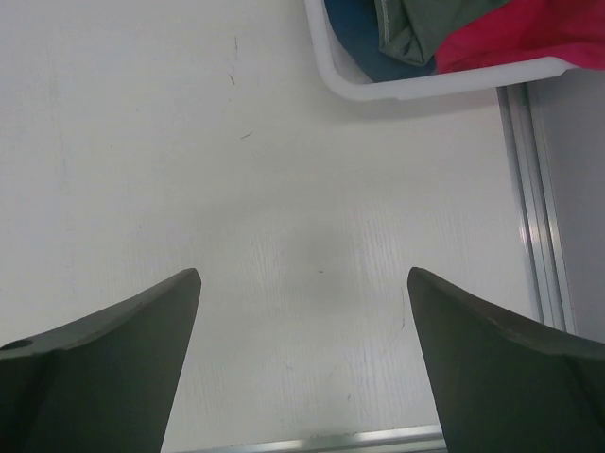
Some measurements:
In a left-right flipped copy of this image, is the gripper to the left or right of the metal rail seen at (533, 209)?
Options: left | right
right
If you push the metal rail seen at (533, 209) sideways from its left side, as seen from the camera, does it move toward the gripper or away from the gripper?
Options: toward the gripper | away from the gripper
away from the gripper
